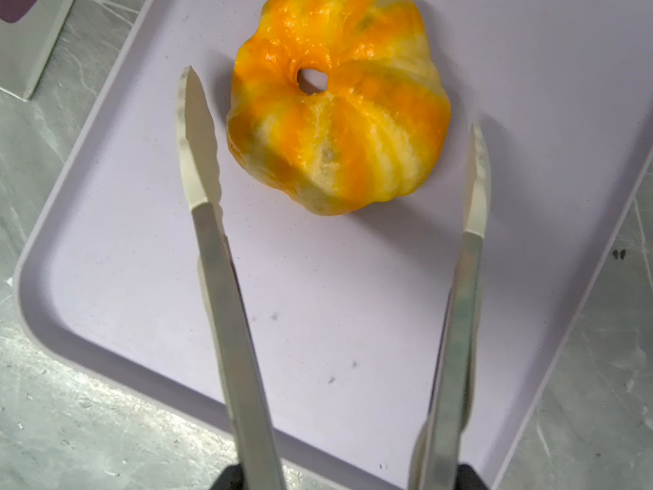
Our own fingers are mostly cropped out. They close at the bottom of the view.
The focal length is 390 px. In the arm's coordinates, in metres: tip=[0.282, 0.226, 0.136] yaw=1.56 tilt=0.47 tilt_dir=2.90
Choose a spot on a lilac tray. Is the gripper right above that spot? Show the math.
Lilac tray: pixel (547, 103)
Spot straight below the gripper: (314, 356)
Offset right in the image ≈ 0.135 m
Offset up in the image ≈ 0.133 m
Image right, in the arm's axes = (cos(yaw), sin(yaw)) = (cos(1.56), sin(1.56)) = (0.011, 1.000)
Image up, in the arm's axes = (-sin(yaw), cos(yaw)) = (-1.000, 0.011)
Move = offset right × image right + offset up × image up = 0.135 × (0.011, 1.000) + 0.133 × (-1.000, 0.011) = (-0.132, 0.136) m
Goal = tip + move = (0.282, 0.226) + (-0.132, 0.136) = (0.150, 0.362) m
Length of the move = √((-0.132)² + 0.136²) = 0.190 m
Lined up (within 0.02 m)? 0.190 ≥ 0.02, so no
